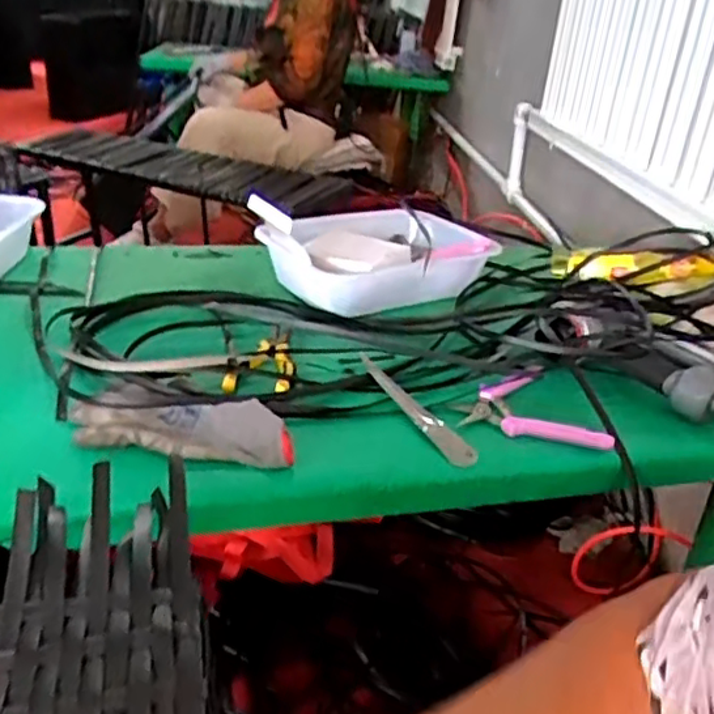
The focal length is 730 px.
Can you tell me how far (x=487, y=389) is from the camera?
717 mm

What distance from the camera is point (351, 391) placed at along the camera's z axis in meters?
0.71

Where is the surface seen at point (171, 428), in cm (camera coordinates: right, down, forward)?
(-15.9, 6.1, 62.5)

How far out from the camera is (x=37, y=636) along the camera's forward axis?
1.009 ft

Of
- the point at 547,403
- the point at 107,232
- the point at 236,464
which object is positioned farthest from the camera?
the point at 107,232

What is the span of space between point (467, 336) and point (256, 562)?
434mm

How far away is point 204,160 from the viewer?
133.2 cm

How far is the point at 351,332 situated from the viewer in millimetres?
798

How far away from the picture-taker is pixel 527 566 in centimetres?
117.2

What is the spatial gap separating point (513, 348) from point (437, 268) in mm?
190

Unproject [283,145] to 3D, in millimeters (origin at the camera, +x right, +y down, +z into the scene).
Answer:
(-225, -643, 2218)

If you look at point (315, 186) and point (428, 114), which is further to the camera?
point (428, 114)

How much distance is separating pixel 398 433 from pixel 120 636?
1.240 ft

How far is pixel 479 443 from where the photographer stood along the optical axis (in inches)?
25.46

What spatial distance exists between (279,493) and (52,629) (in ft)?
0.92

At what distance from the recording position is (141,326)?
0.82m

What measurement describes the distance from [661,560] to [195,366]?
2.833ft

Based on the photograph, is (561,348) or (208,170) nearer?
(561,348)

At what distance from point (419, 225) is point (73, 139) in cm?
82.2

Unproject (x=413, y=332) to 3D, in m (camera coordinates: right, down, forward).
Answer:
(0.063, -0.027, 0.810)

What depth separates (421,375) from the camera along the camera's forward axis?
0.74 m

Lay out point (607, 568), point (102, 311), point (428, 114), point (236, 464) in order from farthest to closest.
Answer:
1. point (428, 114)
2. point (607, 568)
3. point (102, 311)
4. point (236, 464)

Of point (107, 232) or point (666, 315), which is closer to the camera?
point (666, 315)
